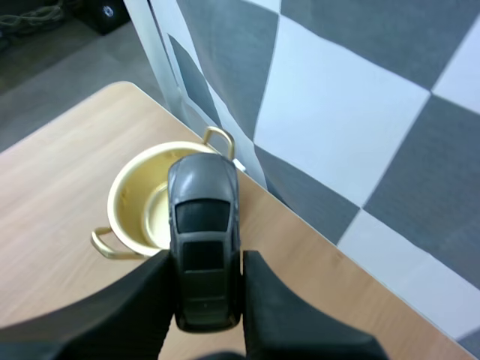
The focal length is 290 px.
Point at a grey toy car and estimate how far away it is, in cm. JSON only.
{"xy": [202, 224], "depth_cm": 10.4}
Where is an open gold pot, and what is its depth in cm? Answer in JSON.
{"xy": [135, 203], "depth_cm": 41.2}
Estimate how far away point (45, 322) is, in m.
0.060
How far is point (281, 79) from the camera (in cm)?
31.0
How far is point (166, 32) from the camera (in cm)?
53.7
